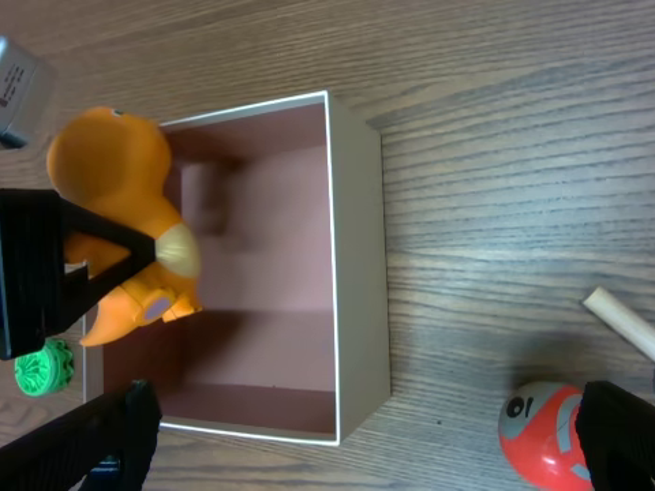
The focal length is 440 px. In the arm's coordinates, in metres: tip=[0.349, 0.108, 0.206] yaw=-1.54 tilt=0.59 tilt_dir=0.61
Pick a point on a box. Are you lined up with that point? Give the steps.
Box: pixel (266, 368)
Where the gripper would land: (473, 312)
Offset right in the image ≈ -0.160 m
Offset up in the image ≈ -0.050 m
Image right, in the arm's axes = (cos(yaw), sin(yaw)) = (cos(-1.54), sin(-1.54)) = (0.031, -1.000)
Image up, in the arm's axes = (-sin(yaw), cos(yaw)) = (1.000, 0.031)
Move = offset right · image right + offset up · image up = -0.160 · (0.031, -1.000) + (-0.050) · (1.000, 0.031) = (-0.055, 0.158) m
New position = tip + move = (0.349, 0.108) + (-0.055, 0.158) = (0.294, 0.266) m
Length of the move = √((-0.055)² + 0.158²) = 0.167 m
Lined up (within 0.02 m)? 0.167 ≥ 0.02, so no
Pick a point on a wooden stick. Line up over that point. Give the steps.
Wooden stick: pixel (616, 314)
Where the gripper would land: (473, 312)
Offset right in the image ≈ 0.082 m
Offset up in the image ≈ 0.004 m
Image right, in the arm's axes = (cos(yaw), sin(yaw)) = (cos(-1.54), sin(-1.54)) = (0.031, -1.000)
Image up, in the arm's axes = (-sin(yaw), cos(yaw)) = (1.000, 0.031)
Move = offset right · image right + offset up · image up = 0.082 · (0.031, -1.000) + 0.004 · (1.000, 0.031) = (0.007, -0.082) m
New position = tip + move = (0.349, 0.108) + (0.007, -0.082) = (0.356, 0.026) m
Length of the move = √(0.007² + (-0.082)²) = 0.082 m
Already lined up (within 0.02 m)? 0.082 ≥ 0.02, so no
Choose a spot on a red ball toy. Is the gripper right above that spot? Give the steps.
Red ball toy: pixel (543, 452)
Where the gripper would land: (473, 312)
Offset right in the image ≈ 0.041 m
Offset up in the image ≈ -0.062 m
Image right, in the arm's axes = (cos(yaw), sin(yaw)) = (cos(-1.54), sin(-1.54)) = (0.031, -1.000)
Image up, in the arm's axes = (-sin(yaw), cos(yaw)) = (1.000, 0.031)
Move = offset right · image right + offset up · image up = 0.041 · (0.031, -1.000) + (-0.062) · (1.000, 0.031) = (-0.061, -0.043) m
New position = tip + move = (0.349, 0.108) + (-0.061, -0.043) = (0.288, 0.065) m
Length of the move = √((-0.061)² + (-0.043)²) = 0.075 m
Lined up (within 0.02 m)? 0.075 ≥ 0.02, so no
